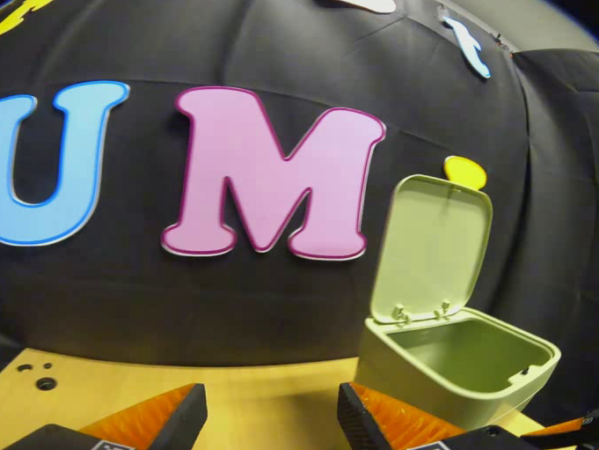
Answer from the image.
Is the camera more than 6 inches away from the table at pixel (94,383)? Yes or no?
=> yes
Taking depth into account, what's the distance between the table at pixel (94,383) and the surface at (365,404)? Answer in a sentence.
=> As the crow flies, the table at pixel (94,383) to the surface at (365,404) is 22.9 inches.
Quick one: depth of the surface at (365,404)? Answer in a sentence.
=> The depth of the surface at (365,404) is 4.3 inches.
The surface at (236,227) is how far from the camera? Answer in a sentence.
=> The camera is separated from the surface at (236,227) by 17.7 inches.
